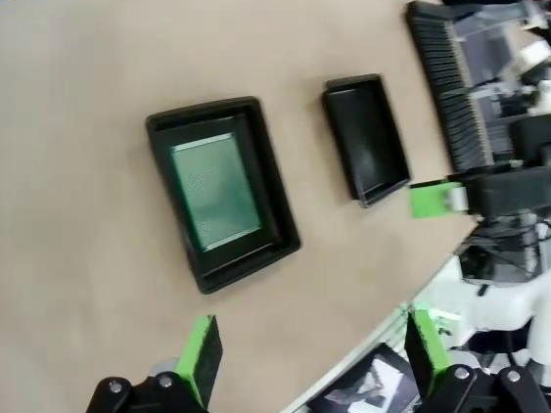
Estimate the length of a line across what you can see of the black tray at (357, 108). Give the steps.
Real size ≈ 18.7 cm
Opposite edges: (348, 78), (384, 196)
Size in the image = √((384 - 348)² + (196 - 78)²) = 123 px
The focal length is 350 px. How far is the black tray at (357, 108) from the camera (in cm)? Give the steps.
Distance = focal length × real size / size in the image = 350 × 18.7 / 123 = 53.2 cm
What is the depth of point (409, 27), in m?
0.675
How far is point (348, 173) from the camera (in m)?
0.522
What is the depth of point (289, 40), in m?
0.464
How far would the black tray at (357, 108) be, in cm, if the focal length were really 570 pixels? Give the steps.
Distance = focal length × real size / size in the image = 570 × 18.7 / 123 = 86.7 cm
